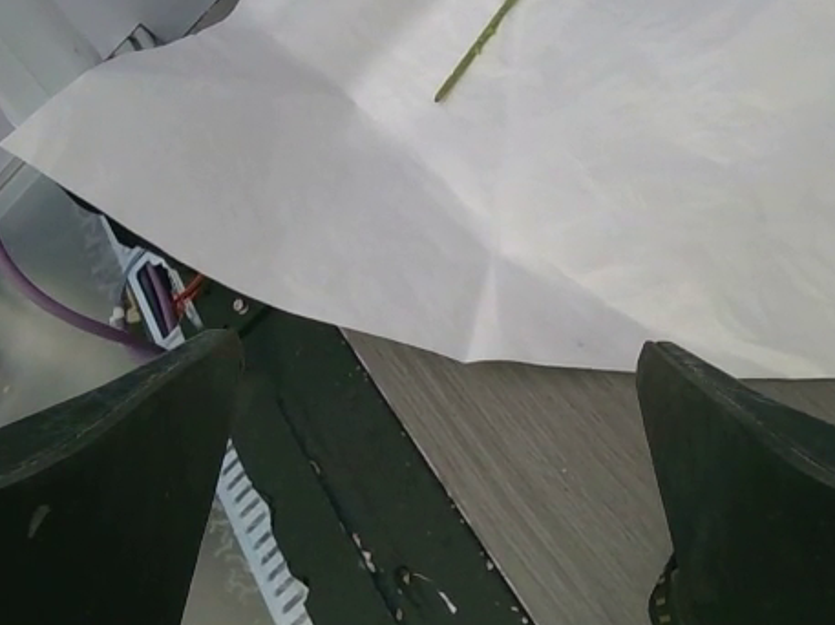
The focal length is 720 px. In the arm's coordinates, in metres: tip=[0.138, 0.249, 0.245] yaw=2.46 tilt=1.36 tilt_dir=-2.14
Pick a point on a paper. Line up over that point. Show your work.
Paper: pixel (735, 141)
Going straight down, the gripper lands at: (673, 505)
Error right in the picture ≈ 0.059 m
Error up in the picture ≈ 0.181 m
Picture right, in the arm's axes = (cos(yaw), sin(yaw)) = (cos(2.46), sin(2.46)) = (-0.777, 0.630)
Picture up, in the arm's axes = (-sin(yaw), cos(yaw)) = (-0.630, -0.777)
Move = error right · picture right + error up · picture up = 0.059 · (-0.777, 0.630) + 0.181 · (-0.630, -0.777) = (-0.160, -0.103) m
New position = tip + move = (0.138, 0.249) + (-0.160, -0.103) = (-0.022, 0.146) m
Length of the move = √((-0.160)² + (-0.103)²) = 0.190 m
Lined up before the move (within 0.02 m)? 0.190 ≥ 0.02, so no
